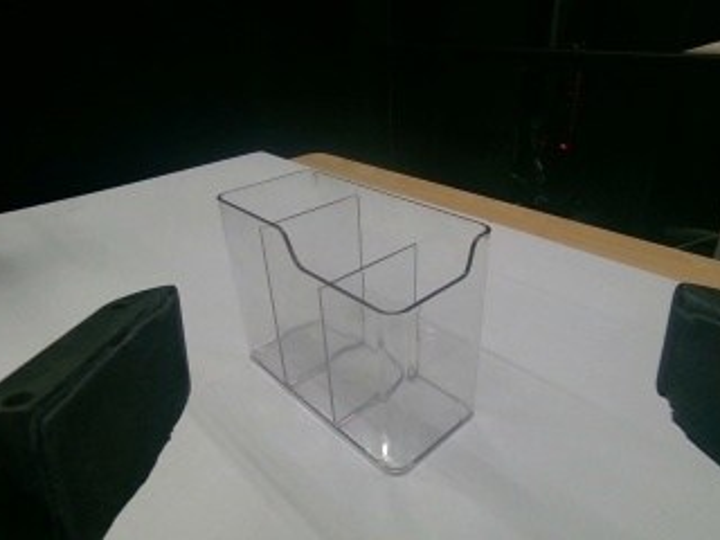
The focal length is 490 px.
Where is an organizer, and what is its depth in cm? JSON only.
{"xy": [356, 313], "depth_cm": 18.5}
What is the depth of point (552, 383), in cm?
26.6
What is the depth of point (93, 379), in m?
0.063
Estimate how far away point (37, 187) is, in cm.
66.4
